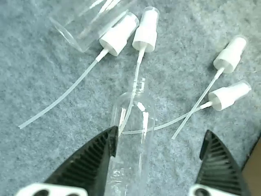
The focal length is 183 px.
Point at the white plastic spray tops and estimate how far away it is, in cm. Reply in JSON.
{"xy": [228, 96], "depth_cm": 19.7}
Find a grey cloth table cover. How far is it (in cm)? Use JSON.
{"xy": [40, 73], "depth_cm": 18.0}
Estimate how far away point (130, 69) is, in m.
0.20
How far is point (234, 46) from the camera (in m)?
0.21
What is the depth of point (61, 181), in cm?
7.6
